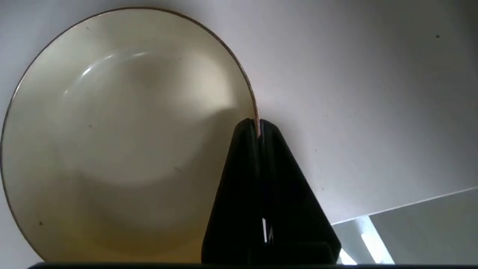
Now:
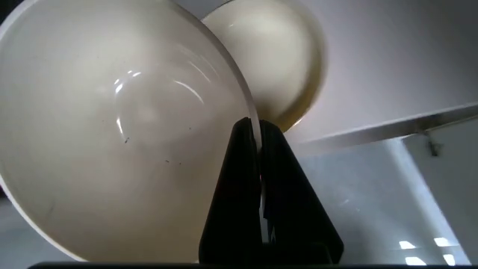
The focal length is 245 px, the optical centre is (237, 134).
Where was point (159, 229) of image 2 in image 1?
out of view
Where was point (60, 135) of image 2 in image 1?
out of view
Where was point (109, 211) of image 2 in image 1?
out of view
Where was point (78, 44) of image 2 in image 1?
out of view
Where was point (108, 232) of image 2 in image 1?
out of view
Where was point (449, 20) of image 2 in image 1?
[422, 81]
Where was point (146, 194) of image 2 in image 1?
out of view
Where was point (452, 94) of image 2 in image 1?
[433, 188]
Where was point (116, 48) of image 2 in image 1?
out of view
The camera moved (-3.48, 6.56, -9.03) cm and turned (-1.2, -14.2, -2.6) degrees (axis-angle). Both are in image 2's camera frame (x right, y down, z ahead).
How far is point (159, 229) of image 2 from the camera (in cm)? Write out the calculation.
Same point in image 1: out of view, so can't triangulate
Depth: about 16.8 cm
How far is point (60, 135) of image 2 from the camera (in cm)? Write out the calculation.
Same point in image 1: out of view, so can't triangulate
Depth: about 16.8 cm
